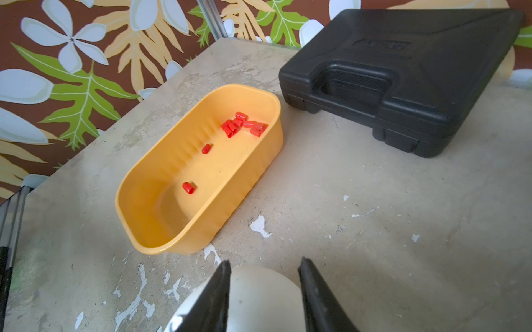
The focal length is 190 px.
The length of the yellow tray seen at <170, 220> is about 24 cm.
